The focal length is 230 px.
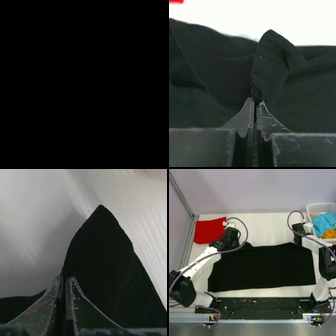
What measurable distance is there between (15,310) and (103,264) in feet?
0.26

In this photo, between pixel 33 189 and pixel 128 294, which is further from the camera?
pixel 128 294

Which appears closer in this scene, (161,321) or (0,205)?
(0,205)

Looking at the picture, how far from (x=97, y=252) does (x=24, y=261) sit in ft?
0.20

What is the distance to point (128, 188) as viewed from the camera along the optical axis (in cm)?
19.8

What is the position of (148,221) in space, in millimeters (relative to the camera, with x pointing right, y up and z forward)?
(56, 27, 205)

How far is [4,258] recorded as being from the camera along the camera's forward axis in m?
0.18

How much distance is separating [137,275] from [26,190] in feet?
0.38

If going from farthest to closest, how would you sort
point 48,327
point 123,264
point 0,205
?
point 123,264 → point 0,205 → point 48,327

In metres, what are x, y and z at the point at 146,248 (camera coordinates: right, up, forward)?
(0.054, 0.004, 0.206)

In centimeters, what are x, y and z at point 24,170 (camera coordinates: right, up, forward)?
(-4.6, 6.4, 17.8)

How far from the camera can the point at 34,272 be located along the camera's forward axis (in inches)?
7.33

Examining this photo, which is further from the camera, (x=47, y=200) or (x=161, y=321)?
(x=161, y=321)

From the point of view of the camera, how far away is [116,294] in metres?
0.20

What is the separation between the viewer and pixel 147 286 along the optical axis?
209mm

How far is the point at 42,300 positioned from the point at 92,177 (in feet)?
0.41

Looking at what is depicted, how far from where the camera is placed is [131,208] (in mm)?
200

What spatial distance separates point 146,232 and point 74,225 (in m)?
0.06

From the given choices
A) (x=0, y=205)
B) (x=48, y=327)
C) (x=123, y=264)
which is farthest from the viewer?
(x=123, y=264)

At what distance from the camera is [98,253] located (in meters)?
0.19

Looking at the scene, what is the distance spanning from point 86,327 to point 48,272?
0.12m

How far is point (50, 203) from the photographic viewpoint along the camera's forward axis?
18.5 centimetres

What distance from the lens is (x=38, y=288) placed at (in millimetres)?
188
